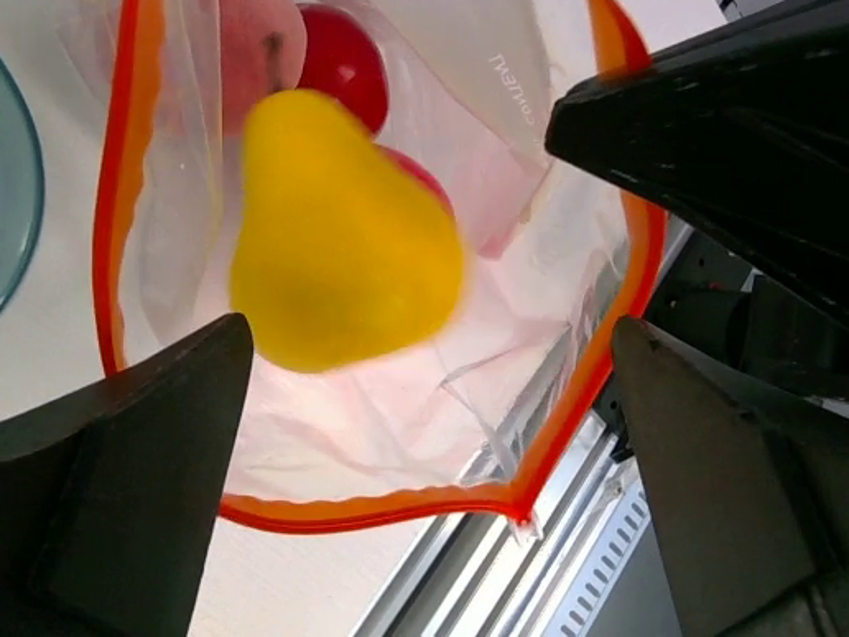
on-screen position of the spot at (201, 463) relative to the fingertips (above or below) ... below
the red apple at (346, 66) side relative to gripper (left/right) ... left
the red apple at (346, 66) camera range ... 28 cm
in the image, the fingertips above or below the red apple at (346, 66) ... below
